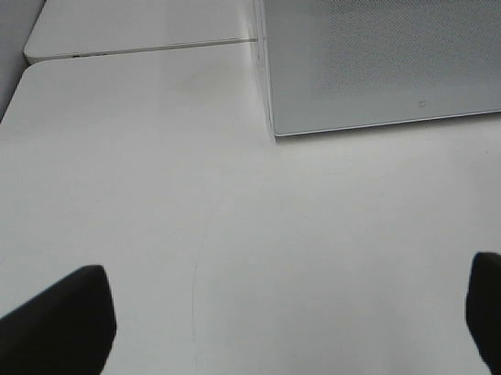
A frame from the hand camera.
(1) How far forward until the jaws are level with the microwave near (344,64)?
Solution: 385 mm in the pointing direction.
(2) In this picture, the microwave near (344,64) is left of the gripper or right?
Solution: The microwave near (344,64)? right.
